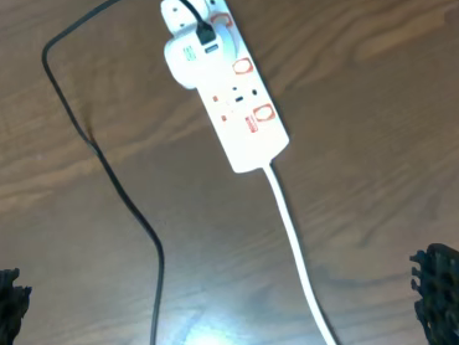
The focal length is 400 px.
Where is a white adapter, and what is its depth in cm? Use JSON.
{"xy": [212, 68], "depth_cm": 39.4}
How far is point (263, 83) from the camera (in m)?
0.438
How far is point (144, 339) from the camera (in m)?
0.432
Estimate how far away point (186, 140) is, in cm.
44.4
